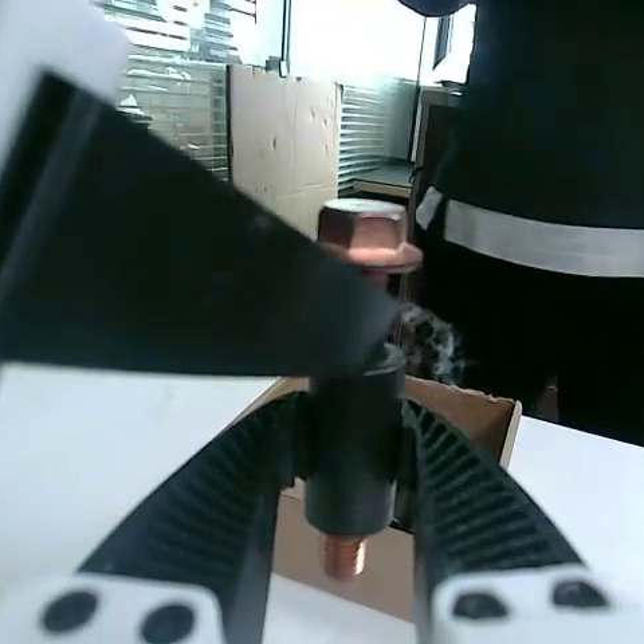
**Quick one: the copper bolt at (342, 556) or the box at (489, 419), which is farther out from the camera?**
the box

**The copper bolt at (342, 556): how wide? I need it in millimeters.**
~10 millimetres

